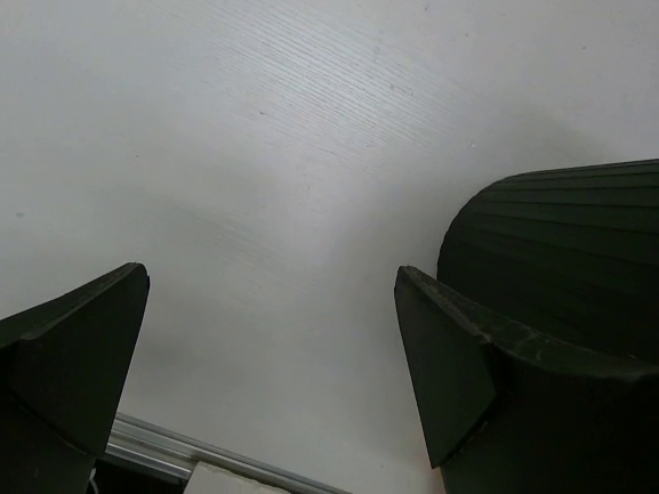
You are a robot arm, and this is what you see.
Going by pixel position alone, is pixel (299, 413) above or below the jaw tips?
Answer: Below
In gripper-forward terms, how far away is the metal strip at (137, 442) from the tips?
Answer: ~2.1 cm
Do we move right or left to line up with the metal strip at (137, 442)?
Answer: Left
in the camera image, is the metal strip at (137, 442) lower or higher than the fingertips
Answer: Lower
